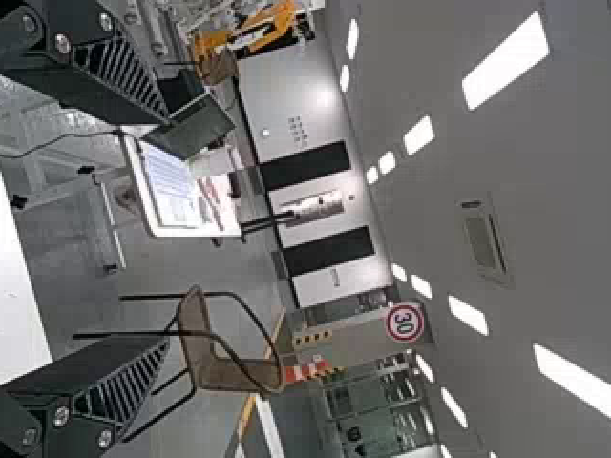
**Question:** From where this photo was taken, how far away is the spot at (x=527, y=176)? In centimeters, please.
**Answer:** 315.8 cm

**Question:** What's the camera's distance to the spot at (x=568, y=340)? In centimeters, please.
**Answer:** 320.8 cm

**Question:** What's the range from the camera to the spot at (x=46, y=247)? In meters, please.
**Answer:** 1.760 m

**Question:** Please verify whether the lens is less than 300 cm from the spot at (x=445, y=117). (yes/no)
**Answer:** No

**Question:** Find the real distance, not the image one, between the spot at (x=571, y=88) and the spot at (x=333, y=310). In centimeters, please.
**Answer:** 855.9 cm

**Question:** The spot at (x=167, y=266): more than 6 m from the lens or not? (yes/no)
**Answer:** No

